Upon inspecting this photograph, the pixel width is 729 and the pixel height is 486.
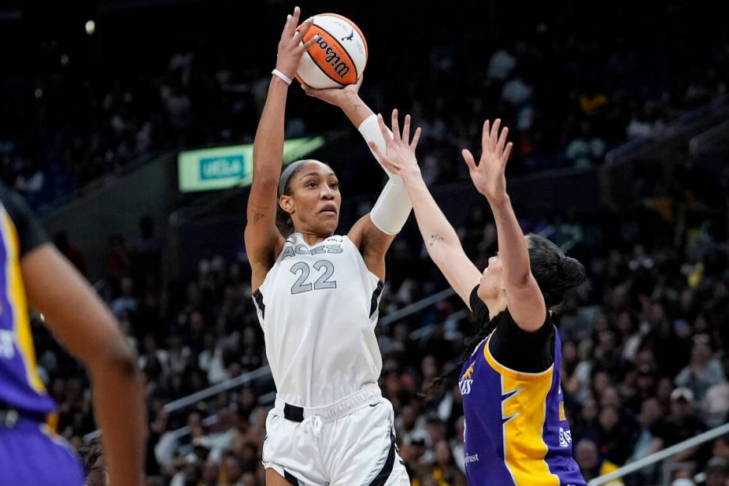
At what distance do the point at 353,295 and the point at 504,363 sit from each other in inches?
41.6

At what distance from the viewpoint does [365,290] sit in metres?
5.53

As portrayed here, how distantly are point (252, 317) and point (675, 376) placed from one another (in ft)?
21.9

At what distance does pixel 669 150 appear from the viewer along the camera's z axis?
17474 mm

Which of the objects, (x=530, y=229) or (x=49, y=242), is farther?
(x=530, y=229)

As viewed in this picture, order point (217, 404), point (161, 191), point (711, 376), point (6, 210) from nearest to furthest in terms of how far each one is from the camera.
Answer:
point (6, 210) < point (711, 376) < point (217, 404) < point (161, 191)

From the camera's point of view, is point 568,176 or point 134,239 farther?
point 134,239

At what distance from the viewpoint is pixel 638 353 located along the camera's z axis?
11.8 metres

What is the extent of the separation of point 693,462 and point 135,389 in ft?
29.1

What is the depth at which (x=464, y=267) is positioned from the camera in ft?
17.8

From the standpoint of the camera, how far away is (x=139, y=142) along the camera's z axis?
2288 centimetres

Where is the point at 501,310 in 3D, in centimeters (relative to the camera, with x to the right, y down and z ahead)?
(57, 28, 486)

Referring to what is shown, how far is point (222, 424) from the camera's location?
14.3 metres

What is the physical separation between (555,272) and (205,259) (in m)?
15.0

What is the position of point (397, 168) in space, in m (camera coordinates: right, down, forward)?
(0.16, -0.35, 5.48)

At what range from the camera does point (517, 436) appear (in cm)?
461

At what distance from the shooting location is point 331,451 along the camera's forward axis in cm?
525

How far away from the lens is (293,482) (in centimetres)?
528

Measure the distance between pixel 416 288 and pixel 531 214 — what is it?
8.17 feet

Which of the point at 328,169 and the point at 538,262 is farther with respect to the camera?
the point at 328,169

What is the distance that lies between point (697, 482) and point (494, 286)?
5.77 metres

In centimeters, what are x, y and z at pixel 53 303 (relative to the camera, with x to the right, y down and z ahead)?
(-59, 12, 222)

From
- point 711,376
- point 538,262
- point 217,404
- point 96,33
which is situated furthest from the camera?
point 96,33
